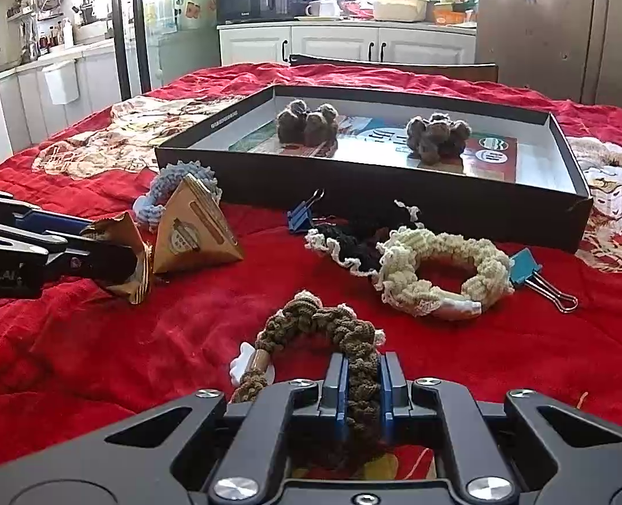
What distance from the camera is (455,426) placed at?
0.072 meters

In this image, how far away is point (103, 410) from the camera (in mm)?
165

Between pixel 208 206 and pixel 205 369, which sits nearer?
pixel 205 369

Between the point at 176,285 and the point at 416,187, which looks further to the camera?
the point at 416,187

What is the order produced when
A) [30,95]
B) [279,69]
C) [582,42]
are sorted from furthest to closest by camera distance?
[30,95]
[582,42]
[279,69]

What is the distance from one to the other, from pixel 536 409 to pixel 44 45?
421.9 centimetres

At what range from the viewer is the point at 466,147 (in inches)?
15.08

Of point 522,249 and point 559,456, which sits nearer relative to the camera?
point 559,456

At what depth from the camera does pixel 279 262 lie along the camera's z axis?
254 mm

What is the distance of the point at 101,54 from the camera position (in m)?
2.285

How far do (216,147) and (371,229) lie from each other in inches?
8.33

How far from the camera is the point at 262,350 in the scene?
15.8 cm

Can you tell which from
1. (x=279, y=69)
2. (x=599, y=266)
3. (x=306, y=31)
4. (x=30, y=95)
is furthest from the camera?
(x=30, y=95)

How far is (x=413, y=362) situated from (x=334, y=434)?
0.101m

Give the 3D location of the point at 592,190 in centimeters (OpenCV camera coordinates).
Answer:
(24.2, -5.6, 31.4)

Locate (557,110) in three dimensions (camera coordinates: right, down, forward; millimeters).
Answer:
(353, -211, 531)

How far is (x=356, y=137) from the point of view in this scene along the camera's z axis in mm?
414

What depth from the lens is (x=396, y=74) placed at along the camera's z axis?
651mm

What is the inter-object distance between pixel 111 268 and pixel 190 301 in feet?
0.149

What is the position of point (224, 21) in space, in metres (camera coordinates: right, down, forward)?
(-0.509, -1.261, 2.098)

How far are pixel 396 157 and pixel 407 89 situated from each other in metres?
0.271

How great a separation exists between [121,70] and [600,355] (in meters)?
2.121

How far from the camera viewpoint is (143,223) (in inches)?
11.59
